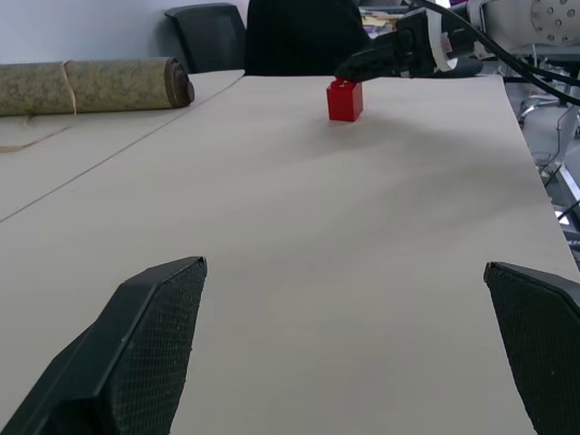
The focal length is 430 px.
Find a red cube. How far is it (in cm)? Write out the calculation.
Position in the image: (346, 100)
Opposite edges: (344, 81), (344, 120)
Apparent span = 120 - 81 = 39 px
Actual span: about 4.5 cm
Distance = focal length * actual span / apparent span = 430 * 4.5 / 39 = 49.6 cm
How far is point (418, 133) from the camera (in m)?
0.453
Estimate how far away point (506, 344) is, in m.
0.093
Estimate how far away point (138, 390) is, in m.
0.065
